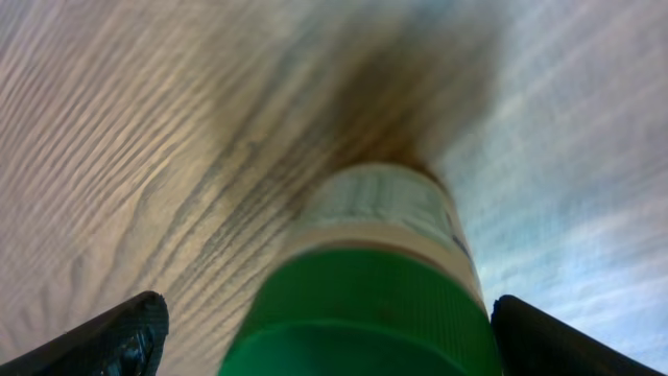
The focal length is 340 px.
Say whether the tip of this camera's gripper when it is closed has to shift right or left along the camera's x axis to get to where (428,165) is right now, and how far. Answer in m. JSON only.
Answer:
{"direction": "right", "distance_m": 0.039}

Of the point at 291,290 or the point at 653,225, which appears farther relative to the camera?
the point at 653,225

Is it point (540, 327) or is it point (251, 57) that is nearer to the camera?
point (540, 327)

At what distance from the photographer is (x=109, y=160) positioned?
164mm

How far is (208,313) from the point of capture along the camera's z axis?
0.635 feet

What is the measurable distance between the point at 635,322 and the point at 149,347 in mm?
187

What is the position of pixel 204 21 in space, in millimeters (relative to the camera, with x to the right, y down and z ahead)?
(-49, -63, 129)

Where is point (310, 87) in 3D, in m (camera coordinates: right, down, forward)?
(-0.008, -0.038, 0.131)

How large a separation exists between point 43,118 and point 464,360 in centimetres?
20.2

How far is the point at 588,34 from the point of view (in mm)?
107

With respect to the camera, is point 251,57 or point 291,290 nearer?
point 291,290

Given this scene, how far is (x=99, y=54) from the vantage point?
143 millimetres

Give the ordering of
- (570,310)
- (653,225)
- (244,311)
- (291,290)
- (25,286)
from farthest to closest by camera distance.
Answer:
(25,286)
(244,311)
(570,310)
(653,225)
(291,290)

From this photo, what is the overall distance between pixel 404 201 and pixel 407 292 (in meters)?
0.040

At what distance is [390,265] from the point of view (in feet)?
0.254

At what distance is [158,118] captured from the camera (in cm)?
15.0

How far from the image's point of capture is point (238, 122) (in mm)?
143

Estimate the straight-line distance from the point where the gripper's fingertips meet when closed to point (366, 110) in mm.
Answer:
75

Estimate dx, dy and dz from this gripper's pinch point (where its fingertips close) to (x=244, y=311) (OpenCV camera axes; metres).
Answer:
(-0.048, 0.034, 0.092)

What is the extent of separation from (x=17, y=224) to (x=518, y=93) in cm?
26.5

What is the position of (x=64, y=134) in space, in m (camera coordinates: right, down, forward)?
(-0.130, -0.025, 0.163)

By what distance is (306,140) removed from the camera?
0.140 metres

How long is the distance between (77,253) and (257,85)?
154 mm

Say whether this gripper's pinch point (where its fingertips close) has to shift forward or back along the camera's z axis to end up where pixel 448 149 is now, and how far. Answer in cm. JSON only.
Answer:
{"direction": "forward", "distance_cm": 3.6}

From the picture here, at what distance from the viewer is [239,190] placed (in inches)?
6.15

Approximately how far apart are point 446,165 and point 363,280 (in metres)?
0.077

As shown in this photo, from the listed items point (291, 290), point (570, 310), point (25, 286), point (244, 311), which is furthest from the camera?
point (25, 286)
